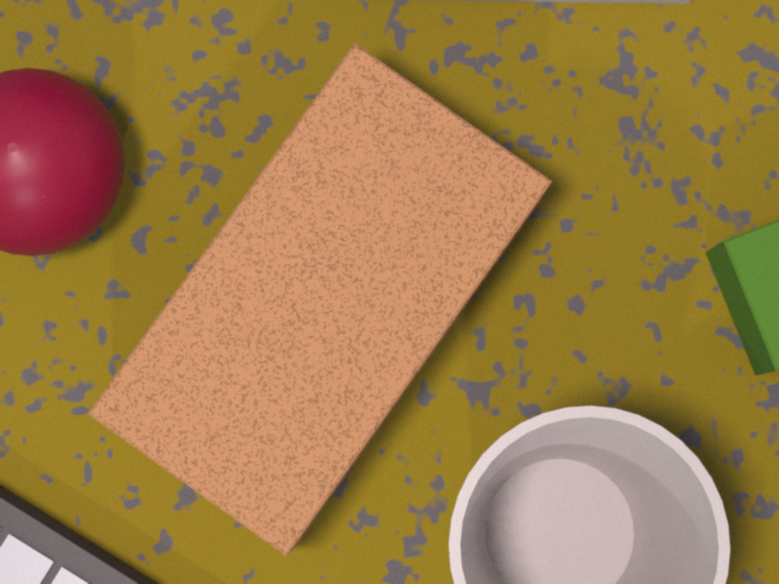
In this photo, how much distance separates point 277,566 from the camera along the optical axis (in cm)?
61.5

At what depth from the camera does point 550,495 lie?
61.2 cm

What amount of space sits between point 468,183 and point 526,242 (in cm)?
5.7

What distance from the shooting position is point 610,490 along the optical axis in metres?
0.613

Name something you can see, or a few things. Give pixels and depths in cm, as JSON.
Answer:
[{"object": "box", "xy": [320, 299], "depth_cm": 56.9}]

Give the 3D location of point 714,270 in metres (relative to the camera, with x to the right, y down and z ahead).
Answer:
(0.102, -0.007, 0.618)

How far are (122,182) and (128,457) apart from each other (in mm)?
87

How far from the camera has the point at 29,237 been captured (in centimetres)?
58.0

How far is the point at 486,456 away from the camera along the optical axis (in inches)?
20.61

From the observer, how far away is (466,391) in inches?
24.38

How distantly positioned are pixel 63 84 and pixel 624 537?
220 mm

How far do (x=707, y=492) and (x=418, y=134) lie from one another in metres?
0.134

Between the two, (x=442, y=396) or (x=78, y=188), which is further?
(x=442, y=396)

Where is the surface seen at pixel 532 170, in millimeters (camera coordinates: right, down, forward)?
(41, -35, 572)

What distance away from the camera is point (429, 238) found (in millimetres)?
571

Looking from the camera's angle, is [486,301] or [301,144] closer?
[301,144]

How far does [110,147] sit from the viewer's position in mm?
586

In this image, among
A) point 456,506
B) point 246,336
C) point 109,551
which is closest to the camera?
point 456,506
